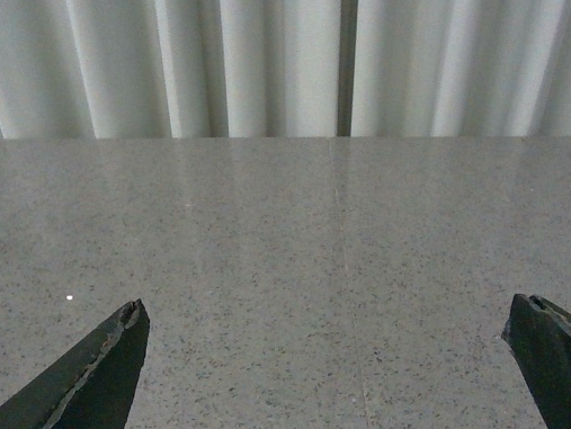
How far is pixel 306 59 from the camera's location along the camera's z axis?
611 mm

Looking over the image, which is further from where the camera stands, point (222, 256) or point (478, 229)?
point (478, 229)

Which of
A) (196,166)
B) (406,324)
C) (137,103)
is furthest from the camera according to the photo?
(137,103)

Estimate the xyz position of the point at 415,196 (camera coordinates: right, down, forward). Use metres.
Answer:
(0.143, -0.020, 0.499)

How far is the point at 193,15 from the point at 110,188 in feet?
0.881

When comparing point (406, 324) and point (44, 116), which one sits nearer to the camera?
point (406, 324)

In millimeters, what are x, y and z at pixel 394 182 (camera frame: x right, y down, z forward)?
(128, -37, 527)

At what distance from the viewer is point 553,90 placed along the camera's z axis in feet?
2.129

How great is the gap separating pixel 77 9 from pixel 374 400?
0.587 m

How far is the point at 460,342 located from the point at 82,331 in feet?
0.882

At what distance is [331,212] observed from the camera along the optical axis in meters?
0.469

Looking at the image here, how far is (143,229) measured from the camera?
1.447 feet

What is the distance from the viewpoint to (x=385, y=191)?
0.510m

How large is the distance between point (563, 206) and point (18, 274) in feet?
1.765

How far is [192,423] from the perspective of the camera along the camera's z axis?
10.25 inches

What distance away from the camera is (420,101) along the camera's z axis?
0.651 m

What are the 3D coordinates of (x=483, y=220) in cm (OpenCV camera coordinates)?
(20.1, 0.6, 45.6)

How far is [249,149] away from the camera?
618 millimetres

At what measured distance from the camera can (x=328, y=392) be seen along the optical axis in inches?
10.99

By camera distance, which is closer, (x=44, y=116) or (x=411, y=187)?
(x=411, y=187)

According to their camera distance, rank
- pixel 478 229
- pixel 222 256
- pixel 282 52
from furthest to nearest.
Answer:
pixel 282 52, pixel 478 229, pixel 222 256

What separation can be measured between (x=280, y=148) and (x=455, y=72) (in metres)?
0.259

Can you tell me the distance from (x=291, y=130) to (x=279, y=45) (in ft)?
0.402
